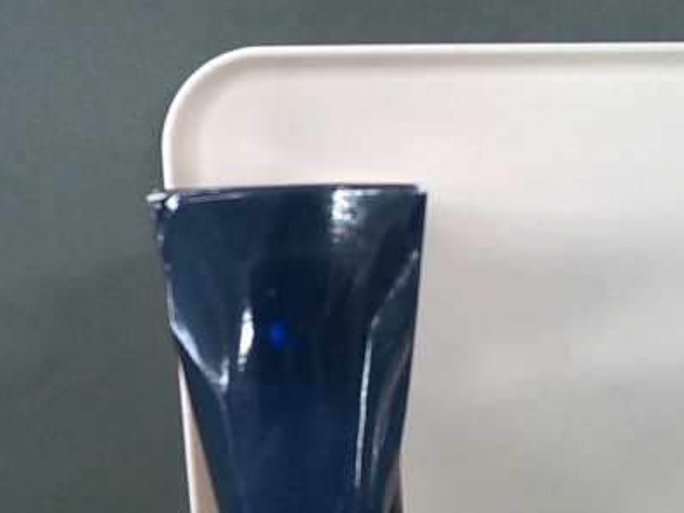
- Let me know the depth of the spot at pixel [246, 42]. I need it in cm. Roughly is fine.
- About 24 cm from the camera.
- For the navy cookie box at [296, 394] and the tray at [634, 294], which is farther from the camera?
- The tray is farther.
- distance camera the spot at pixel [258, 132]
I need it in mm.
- It's 241 mm away.
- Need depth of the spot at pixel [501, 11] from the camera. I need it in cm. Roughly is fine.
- 24 cm, roughly.
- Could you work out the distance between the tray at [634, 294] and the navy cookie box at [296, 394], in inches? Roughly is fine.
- I'd say 8 in.
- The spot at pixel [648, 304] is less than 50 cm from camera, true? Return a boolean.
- true
